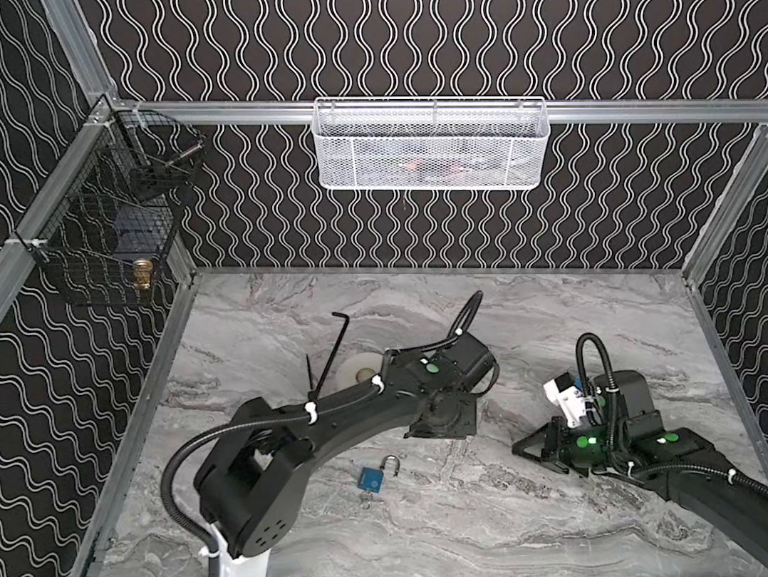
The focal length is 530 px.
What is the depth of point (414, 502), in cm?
89.3
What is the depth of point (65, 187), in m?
0.788
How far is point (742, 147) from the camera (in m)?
1.014
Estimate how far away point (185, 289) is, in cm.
125.0
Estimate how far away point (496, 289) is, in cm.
119.7
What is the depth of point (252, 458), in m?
0.547
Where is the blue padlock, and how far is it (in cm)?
(370, 478), 90.9 cm
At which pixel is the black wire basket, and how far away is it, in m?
(115, 228), 0.925 m
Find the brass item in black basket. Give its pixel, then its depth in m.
(140, 266), 0.824 m
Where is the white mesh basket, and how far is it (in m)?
(476, 150), 0.958 m
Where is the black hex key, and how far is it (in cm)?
(338, 340), 109.8 cm
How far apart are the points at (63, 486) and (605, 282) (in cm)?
110.7
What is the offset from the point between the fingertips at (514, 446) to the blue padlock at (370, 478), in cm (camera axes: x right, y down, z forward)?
-23.1, 7.3, 7.7
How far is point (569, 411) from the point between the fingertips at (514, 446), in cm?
10.9
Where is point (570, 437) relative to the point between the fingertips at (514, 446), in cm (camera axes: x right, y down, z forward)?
6.2, -3.1, -8.7
